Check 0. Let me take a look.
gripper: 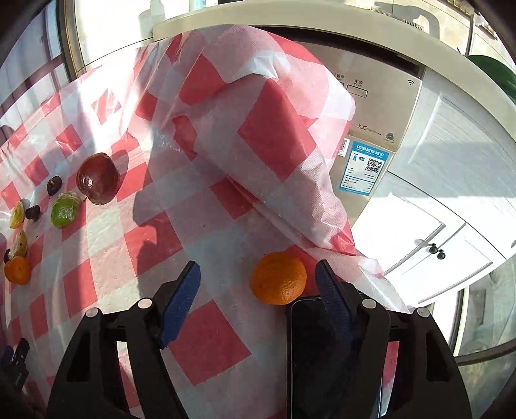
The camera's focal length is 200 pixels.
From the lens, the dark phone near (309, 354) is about 0.11 metres away.
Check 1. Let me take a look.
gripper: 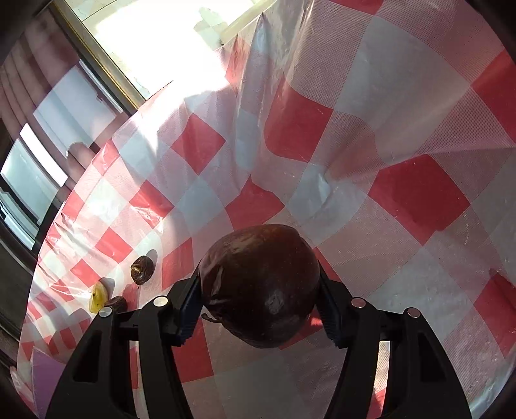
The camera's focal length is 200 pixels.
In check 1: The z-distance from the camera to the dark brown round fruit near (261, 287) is 0.07 metres.
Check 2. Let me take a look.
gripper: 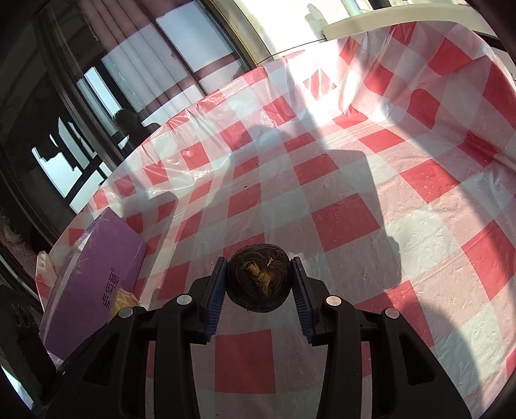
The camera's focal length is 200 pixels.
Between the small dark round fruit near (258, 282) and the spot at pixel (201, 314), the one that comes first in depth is the spot at pixel (201, 314).
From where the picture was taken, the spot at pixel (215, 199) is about 0.35 metres away.
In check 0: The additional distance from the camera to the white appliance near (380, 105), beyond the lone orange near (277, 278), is 0.09 metres.
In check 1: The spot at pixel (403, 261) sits 0.10 metres from the camera.
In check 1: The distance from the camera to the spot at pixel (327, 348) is 0.09 metres.
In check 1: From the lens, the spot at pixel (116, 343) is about 0.05 metres away.
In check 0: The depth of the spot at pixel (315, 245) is 0.15 metres.
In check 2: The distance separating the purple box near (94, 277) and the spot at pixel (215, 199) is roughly 0.25 metres.
